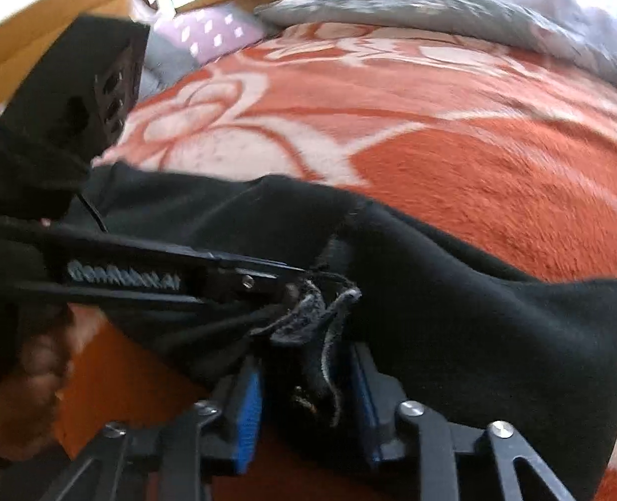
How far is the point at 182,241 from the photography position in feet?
0.701

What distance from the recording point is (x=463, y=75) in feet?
1.395

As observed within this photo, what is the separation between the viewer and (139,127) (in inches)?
21.34

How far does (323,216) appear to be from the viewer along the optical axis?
6.44 inches

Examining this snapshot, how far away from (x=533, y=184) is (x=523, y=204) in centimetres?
3.9

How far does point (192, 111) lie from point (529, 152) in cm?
53.4

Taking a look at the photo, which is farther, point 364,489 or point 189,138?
point 189,138

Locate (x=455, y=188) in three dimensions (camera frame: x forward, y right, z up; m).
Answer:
(0.229, 0.120, 0.052)

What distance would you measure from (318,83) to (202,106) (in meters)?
0.217

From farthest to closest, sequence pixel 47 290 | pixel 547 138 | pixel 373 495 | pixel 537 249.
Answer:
pixel 547 138 > pixel 537 249 > pixel 373 495 > pixel 47 290

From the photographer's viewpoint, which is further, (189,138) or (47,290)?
(189,138)

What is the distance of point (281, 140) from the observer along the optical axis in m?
0.340

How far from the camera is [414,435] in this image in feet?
0.209

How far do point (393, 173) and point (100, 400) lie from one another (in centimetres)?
28.8

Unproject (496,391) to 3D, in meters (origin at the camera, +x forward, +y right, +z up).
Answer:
(0.094, 0.074, -0.054)

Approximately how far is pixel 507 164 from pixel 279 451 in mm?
297

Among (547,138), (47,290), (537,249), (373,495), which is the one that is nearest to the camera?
(47,290)

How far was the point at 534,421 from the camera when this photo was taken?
0.268ft

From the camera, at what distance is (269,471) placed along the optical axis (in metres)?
0.116

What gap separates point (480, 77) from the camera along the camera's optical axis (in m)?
0.414

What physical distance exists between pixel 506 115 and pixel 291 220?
1.104 feet

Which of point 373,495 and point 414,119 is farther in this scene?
point 414,119

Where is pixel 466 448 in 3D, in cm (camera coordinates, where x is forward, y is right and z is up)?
(5.9, 4.1, -5.0)
